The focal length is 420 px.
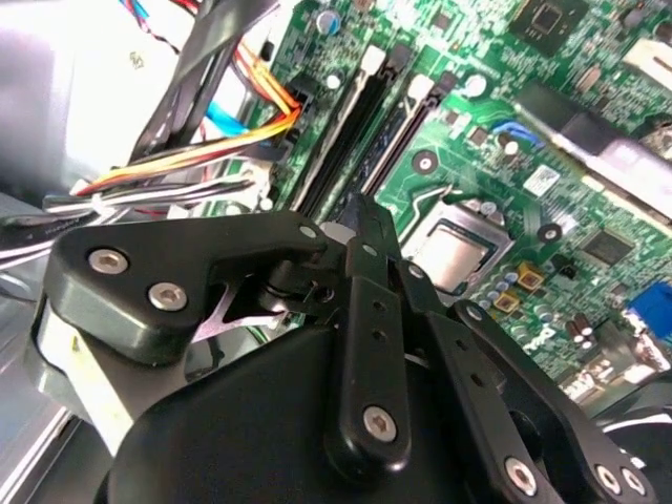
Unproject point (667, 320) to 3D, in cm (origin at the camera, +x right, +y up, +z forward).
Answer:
(16.6, -3.6, 20.5)

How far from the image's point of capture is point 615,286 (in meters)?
0.221

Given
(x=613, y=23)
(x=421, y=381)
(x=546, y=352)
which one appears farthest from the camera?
(x=546, y=352)

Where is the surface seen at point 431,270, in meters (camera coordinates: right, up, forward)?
(0.050, -0.011, 0.218)

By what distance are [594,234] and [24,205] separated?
0.968 ft

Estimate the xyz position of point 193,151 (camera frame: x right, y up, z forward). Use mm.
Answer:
(-50, 34, 146)

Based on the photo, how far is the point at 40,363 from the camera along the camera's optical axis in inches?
3.24

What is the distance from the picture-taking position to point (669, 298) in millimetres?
212

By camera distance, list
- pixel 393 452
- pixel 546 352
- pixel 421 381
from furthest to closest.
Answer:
pixel 546 352, pixel 421 381, pixel 393 452

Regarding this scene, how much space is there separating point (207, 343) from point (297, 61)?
196 millimetres

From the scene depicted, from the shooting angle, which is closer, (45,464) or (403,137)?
(403,137)

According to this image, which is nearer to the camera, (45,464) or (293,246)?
(293,246)

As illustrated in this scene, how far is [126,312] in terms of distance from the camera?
6.9 centimetres

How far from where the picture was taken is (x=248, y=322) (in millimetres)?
111

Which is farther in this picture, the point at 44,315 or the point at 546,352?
the point at 546,352

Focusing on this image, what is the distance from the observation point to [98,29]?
18.8 cm

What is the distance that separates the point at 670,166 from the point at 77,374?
0.502 feet

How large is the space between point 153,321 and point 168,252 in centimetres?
2.0

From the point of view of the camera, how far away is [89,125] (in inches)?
8.45

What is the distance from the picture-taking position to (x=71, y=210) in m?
0.155

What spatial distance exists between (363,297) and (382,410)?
0.031 meters

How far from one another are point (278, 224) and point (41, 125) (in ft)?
0.593

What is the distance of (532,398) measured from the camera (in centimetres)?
9.9
